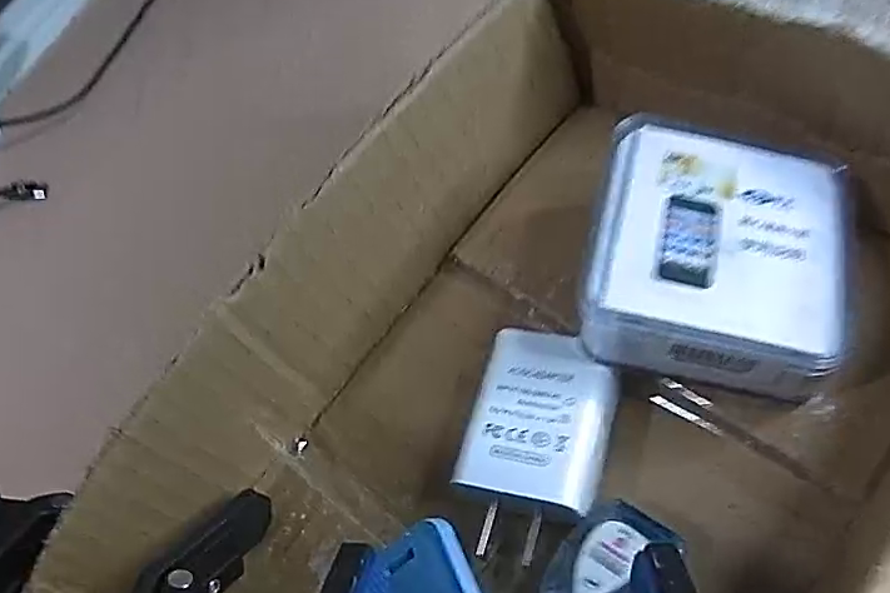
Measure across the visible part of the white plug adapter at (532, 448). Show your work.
Real size ≈ 3.7 cm
Endpoints: (468, 430), (602, 468)
Size in the image = √((602 - 468)² + (468 - 430)²) = 139 px
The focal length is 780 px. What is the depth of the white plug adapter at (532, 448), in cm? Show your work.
Depth = focal length · real size / size in the image = 780 · 3.7 / 139 = 20.8 cm
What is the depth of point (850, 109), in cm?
19.5
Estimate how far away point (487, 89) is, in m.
0.237
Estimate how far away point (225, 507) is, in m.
0.220
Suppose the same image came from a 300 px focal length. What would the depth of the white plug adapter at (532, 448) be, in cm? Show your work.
Depth = focal length · real size / size in the image = 300 · 3.7 / 139 = 8.0 cm
